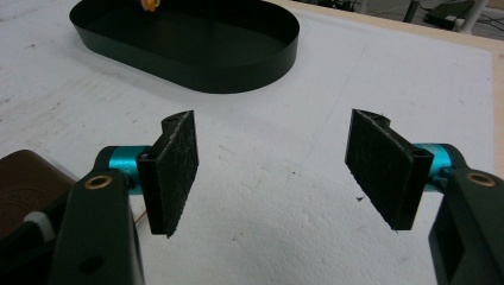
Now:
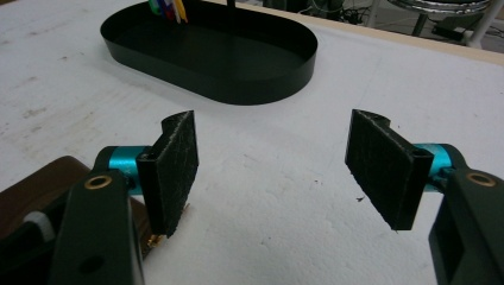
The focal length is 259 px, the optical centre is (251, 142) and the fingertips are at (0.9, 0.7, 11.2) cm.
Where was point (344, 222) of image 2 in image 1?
[321, 216]
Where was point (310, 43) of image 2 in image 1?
[292, 28]
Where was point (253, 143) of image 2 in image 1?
[229, 133]
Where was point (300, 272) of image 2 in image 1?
[272, 270]
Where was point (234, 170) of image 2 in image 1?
[208, 162]
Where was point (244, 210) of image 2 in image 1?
[216, 205]
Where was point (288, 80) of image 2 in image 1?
[268, 67]
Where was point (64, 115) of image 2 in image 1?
[29, 107]
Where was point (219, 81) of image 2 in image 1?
[193, 68]
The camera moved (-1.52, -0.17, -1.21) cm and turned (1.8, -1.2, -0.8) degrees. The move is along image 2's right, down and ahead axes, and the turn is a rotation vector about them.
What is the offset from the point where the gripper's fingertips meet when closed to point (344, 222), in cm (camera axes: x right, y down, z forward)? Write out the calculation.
Same point in image 1: (321, 216)
Lens distortion: small
With the camera's turn undone = (321, 216) rotated by (-1.8, 1.2, 0.8) degrees = (326, 226)
Parallax in x = 326 - 344 = -18 px
Pixels from centre = 326 - 251 = 75 px
Depth = (focal length * move right - pixels from centre * move ahead) / parallax = (259 * (-1.52) - 75 * (-1.21)) / (-18) = (-393.68 - (-90.75)) / (-18) = -302.93 / (-18) = 16.8 cm
Right of the camera = (x - centre x) * depth / focal length = (344 - 251) * 16.8 / 259 = 6.0 cm
Down from the camera = (y - centre y) * depth / focal length = (222 - 142) * 16.8 / 259 = 5.2 cm
Offset = (right, down, depth) - fingertips = (6.0, 5.2, 16.8) - (0.9, 0.7, 11.2) = (5.1, 4.5, 5.6) cm
Between the fingers? no
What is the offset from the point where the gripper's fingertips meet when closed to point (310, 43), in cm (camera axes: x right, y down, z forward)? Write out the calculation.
Same point in image 1: (292, 28)
Lens distortion: small, but there's too little parallax to triangulate reliably
Depth: about 30.5 cm
Right of the camera = (x - centre x) * depth / focal length = (310 - 251) * 30.5 / 259 = 6.9 cm
Down from the camera = (y - centre y) * depth / focal length = (43 - 142) * 30.5 / 259 = -11.7 cm
Offset = (right, down, depth) - fingertips = (6.9, -11.7, 30.5) - (0.9, 0.7, 11.2) = (6.0, -12.4, 19.3) cm
Between the fingers? no
